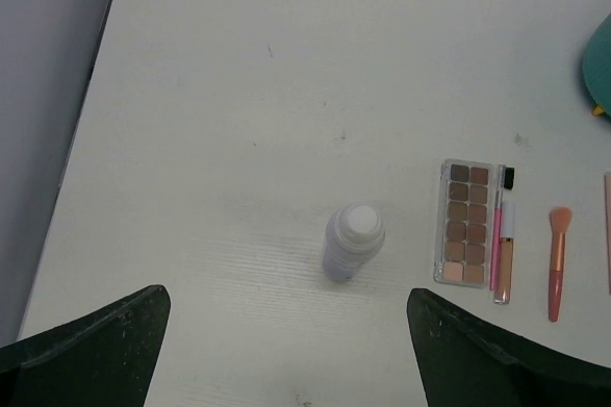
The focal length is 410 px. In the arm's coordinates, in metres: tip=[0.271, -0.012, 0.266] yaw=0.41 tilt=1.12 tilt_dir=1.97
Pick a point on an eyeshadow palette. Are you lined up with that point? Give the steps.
Eyeshadow palette: at (464, 222)
Going straight down, the gripper lands at: (291, 327)
Error right in the image: about 0.176 m
Error up in the image: about 0.106 m
Image right, in the arm's axes = (cos(yaw), sin(yaw)) = (cos(0.41), sin(0.41)) = (0.917, 0.399)
Image up, in the arm's axes = (-sin(yaw), cos(yaw)) = (-0.399, 0.917)
Move = error right * image right + error up * image up = 0.176 * (0.917, 0.399) + 0.106 * (-0.399, 0.917) = (0.119, 0.167) m
Target = tip + move = (0.271, -0.012) + (0.119, 0.167) = (0.390, 0.155) m
Length of the move = sqrt(0.119^2 + 0.167^2) = 0.205 m
Lined up (within 0.02 m)? 0.205 >= 0.02, so no
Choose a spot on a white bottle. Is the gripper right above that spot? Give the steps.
White bottle: at (351, 242)
Going straight down, the gripper lands at: (291, 327)
Error right in the image: about 0.038 m
Error up in the image: about 0.048 m
Image right, in the arm's axes = (cos(yaw), sin(yaw)) = (cos(0.41), sin(0.41)) = (0.917, 0.399)
Image up, in the arm's axes = (-sin(yaw), cos(yaw)) = (-0.399, 0.917)
Move = error right * image right + error up * image up = 0.038 * (0.917, 0.399) + 0.048 * (-0.399, 0.917) = (0.016, 0.059) m
Target = tip + move = (0.271, -0.012) + (0.016, 0.059) = (0.287, 0.047) m
Length of the move = sqrt(0.016^2 + 0.059^2) = 0.061 m
Lined up (within 0.02 m)? 0.061 >= 0.02, so no
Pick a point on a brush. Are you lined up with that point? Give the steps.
Brush: at (557, 262)
Going straight down, the gripper lands at: (291, 327)
Error right in the image: about 0.266 m
Error up in the image: about 0.063 m
Image right, in the arm's axes = (cos(yaw), sin(yaw)) = (cos(0.41), sin(0.41)) = (0.917, 0.399)
Image up, in the arm's axes = (-sin(yaw), cos(yaw)) = (-0.399, 0.917)
Move = error right * image right + error up * image up = 0.266 * (0.917, 0.399) + 0.063 * (-0.399, 0.917) = (0.219, 0.164) m
Target = tip + move = (0.271, -0.012) + (0.219, 0.164) = (0.490, 0.152) m
Length of the move = sqrt(0.219^2 + 0.164^2) = 0.274 m
Lined up (within 0.02 m)? 0.274 >= 0.02, so no
